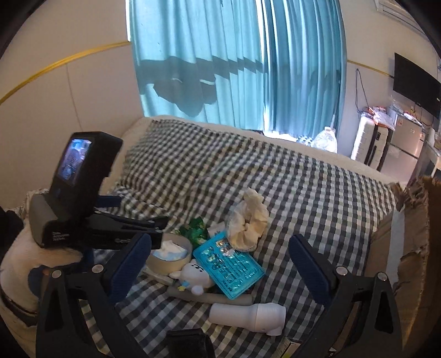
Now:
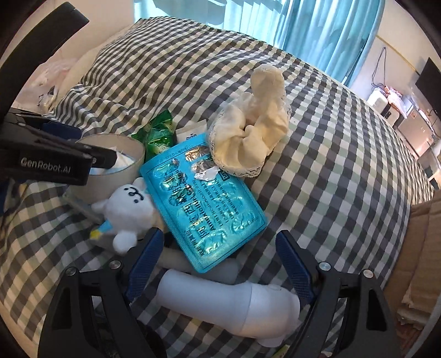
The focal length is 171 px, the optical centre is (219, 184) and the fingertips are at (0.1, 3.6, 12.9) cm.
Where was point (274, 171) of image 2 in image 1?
[264, 245]
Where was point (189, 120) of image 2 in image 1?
[213, 221]
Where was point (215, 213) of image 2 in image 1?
[235, 271]
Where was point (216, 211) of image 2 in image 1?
[236, 270]
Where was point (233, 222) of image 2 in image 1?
[245, 274]
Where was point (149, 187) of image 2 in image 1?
[200, 262]
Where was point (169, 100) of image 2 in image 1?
[197, 206]
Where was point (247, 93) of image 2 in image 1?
[243, 202]
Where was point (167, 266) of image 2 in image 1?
[212, 302]
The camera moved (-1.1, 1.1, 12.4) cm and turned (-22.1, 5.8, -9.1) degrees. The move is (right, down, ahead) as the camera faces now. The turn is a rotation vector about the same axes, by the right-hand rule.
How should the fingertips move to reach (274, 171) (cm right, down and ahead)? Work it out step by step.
Match in image 1: (264, 245)
Lens distortion: small
Without the rotation = (264, 245) rotated by (22.1, -5.8, 9.1) degrees = (239, 181)
Disparity in x = 239 - 274 = -35 px
Pixels from centre = 239 - 219 = 20 px
Depth = (focal length × move right - pixels from centre × move ahead) / disparity = (171 × (-1.1) - 20 × 12.4) / (-35) = (-188.1 - 248) / (-35) = -436.1 / (-35) = 12.5 cm
Right of the camera = (x - centre x) × depth / focal length = (274 - 219) × 12.5 / 171 = 4.0 cm
Down from the camera = (y - centre y) × depth / focal length = (171 - 184) × 12.5 / 171 = -1.0 cm
From the fingertips = (right, down, depth) - fingertips = (4.0, -1.0, 12.5) - (0.1, 3.6, 12.9) = (3.9, -4.6, -0.4) cm
Would closing now pinch that exact spot? no
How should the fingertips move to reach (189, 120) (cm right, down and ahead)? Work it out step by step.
Match in image 1: (213, 221)
Lens distortion: too large to triangulate
Depth ≈ 16.3 cm
Right of the camera ≈ -3.1 cm
Down from the camera ≈ -6.5 cm
From the fingertips = (right, down, depth) - fingertips = (-3.1, -6.5, 16.3) - (0.1, 3.6, 12.9) = (-3.2, -10.1, 3.4) cm
Would closing now pinch that exact spot? no
